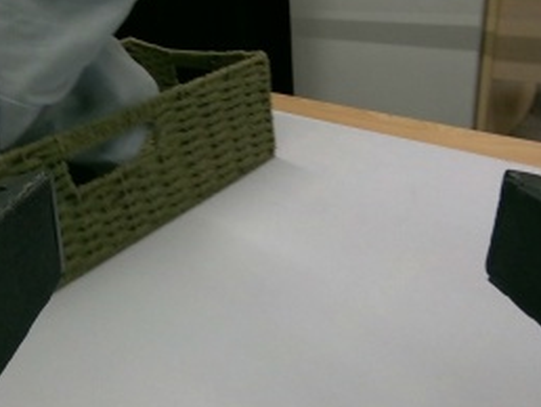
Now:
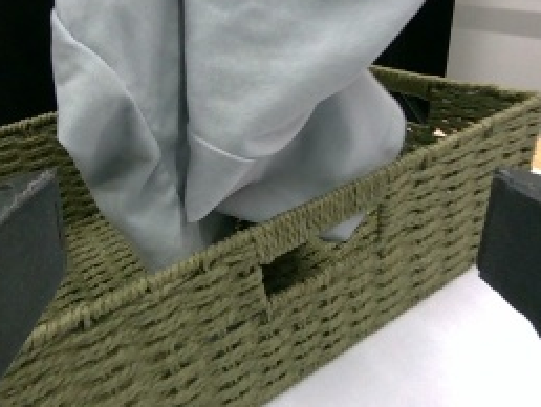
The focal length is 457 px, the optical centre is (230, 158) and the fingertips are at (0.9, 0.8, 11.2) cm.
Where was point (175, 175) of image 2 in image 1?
out of view
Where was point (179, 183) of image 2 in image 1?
out of view
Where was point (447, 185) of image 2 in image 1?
[203, 112]
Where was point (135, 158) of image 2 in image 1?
out of view
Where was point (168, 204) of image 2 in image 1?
out of view
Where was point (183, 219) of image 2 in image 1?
out of view
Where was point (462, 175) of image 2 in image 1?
[213, 106]
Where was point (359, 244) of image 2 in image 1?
[141, 153]
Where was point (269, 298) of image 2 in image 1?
[77, 186]
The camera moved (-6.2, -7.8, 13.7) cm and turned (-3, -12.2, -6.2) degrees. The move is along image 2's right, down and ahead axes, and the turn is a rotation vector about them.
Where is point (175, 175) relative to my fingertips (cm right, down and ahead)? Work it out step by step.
Same point in image 1: out of view, so can't triangulate
Depth ≈ 21.8 cm
Right of the camera = (x − centre x) × depth / focal length = (175 − 230) × 21.8 / 457 = -2.6 cm
Down from the camera = (y − centre y) × depth / focal length = (175 − 158) × 21.8 / 457 = 0.8 cm
From the fingertips = (right, down, depth) − fingertips = (-2.6, 0.8, 21.8) − (0.9, 0.8, 11.2) = (-3.5, 0.0, 10.6) cm
Between the fingers? no
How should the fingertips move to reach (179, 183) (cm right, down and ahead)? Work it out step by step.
Same point in image 1: out of view, so can't triangulate
Depth ≈ 22.0 cm
Right of the camera = (x − centre x) × depth / focal length = (179 − 230) × 22.0 / 457 = -2.5 cm
Down from the camera = (y − centre y) × depth / focal length = (183 − 158) × 22.0 / 457 = 1.2 cm
From the fingertips = (right, down, depth) − fingertips = (-2.5, 1.2, 22.0) − (0.9, 0.8, 11.2) = (-3.4, 0.4, 10.8) cm
Between the fingers? no
